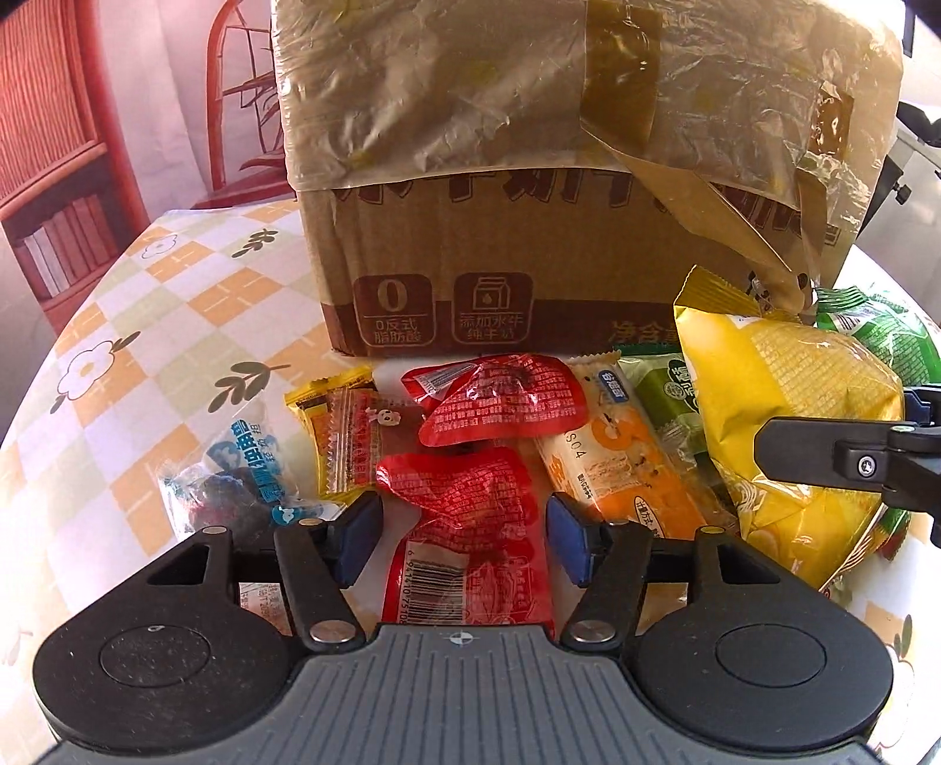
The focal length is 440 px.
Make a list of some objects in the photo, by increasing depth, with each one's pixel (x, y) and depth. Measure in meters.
- clear plastic candy packet: [241, 481]; 0.140 m
- red snack packet: [475, 554]; 0.145 m
- red snack packet: [521, 395]; 0.164 m
- brown cardboard box: [560, 260]; 0.180 m
- yellow snack packet: [309, 402]; 0.187 m
- green snack packet: [661, 381]; 0.192 m

